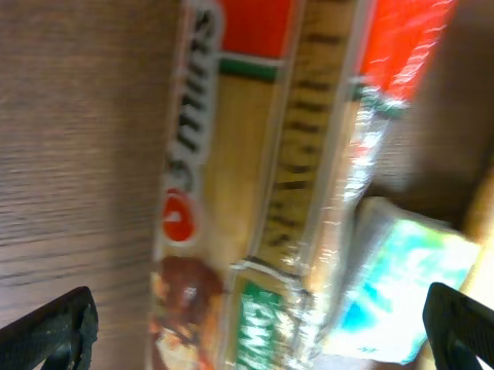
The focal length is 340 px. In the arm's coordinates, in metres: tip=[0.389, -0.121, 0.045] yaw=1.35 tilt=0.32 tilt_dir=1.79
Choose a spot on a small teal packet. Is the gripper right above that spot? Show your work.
Small teal packet: at (420, 255)
Spot straight below the gripper: (224, 223)
Error right in the image ≈ 0.081 m
Error up in the image ≈ -0.012 m
Image right, in the arm's axes = (cos(yaw), sin(yaw)) = (cos(1.35), sin(1.35)) = (0.219, 0.976)
Image up, in the arm's axes = (-sin(yaw), cos(yaw)) = (-0.976, 0.219)
Move = error right × image right + error up × image up = 0.081 × (0.219, 0.976) + (-0.012) × (-0.976, 0.219) = (0.029, 0.076) m
New position = tip + move = (0.389, -0.121) + (0.029, 0.076) = (0.418, -0.045) m
Length of the move = √(0.029² + 0.076²) = 0.081 m
Lined up (within 0.02 m)? 0.081 ≥ 0.02, so no
